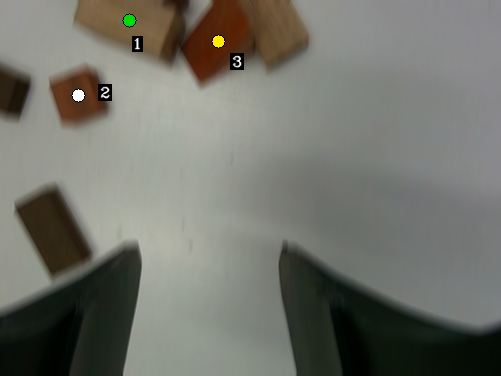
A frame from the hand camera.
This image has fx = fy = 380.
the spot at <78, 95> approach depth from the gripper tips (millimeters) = 133
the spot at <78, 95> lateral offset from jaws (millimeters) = 86 to the left
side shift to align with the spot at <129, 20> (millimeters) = 47 to the left
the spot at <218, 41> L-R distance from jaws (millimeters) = 5 to the right
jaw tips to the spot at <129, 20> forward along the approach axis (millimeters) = 144
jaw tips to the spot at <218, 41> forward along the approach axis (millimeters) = 135
